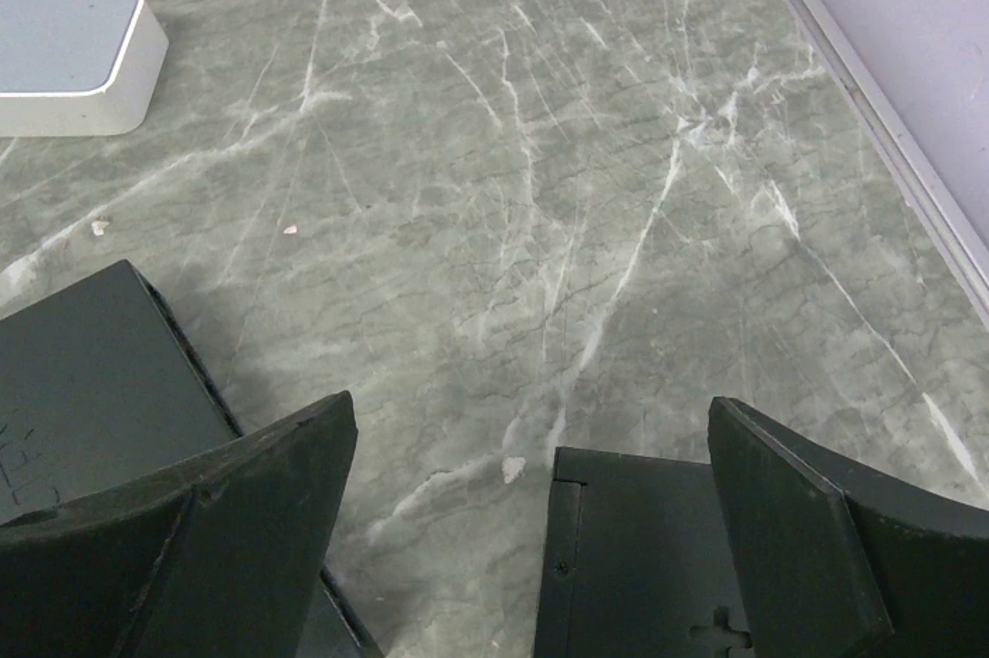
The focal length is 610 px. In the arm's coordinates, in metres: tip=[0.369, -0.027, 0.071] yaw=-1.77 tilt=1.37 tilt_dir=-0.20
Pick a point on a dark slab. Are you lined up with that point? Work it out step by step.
Dark slab: at (64, 380)
Going straight down, the gripper lands at: (536, 482)
Error right in the image ~ -0.147 m
Error up in the image ~ 0.021 m
Image right, in the arm's axes = (cos(yaw), sin(yaw)) = (cos(-1.77), sin(-1.77)) = (-0.198, -0.980)
Image up, in the arm's axes = (-sin(yaw), cos(yaw)) = (0.980, -0.198)
Move = error right * image right + error up * image up = -0.147 * (-0.198, -0.980) + 0.021 * (0.980, -0.198) = (0.050, 0.140) m
Target = tip + move = (0.369, -0.027) + (0.050, 0.140) = (0.419, 0.113) m
Length of the move = sqrt(0.050**2 + 0.140**2) = 0.149 m
Lined up (within 0.02 m)? 0.149 >= 0.02, so no
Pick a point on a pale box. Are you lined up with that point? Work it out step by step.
Pale box: at (33, 58)
Going straight down, the gripper lands at: (536, 482)
Error right in the image ~ -0.217 m
Error up in the image ~ 0.170 m
Image right, in the arm's axes = (cos(yaw), sin(yaw)) = (cos(-1.77), sin(-1.77)) = (-0.198, -0.980)
Image up, in the arm's axes = (-sin(yaw), cos(yaw)) = (0.980, -0.198)
Move = error right * image right + error up * image up = -0.217 * (-0.198, -0.980) + 0.170 * (0.980, -0.198) = (0.210, 0.179) m
Target = tip + move = (0.369, -0.027) + (0.210, 0.179) = (0.579, 0.152) m
Length of the move = sqrt(0.210**2 + 0.179**2) = 0.276 m
Lined up (within 0.02 m)? 0.276 >= 0.02, so no
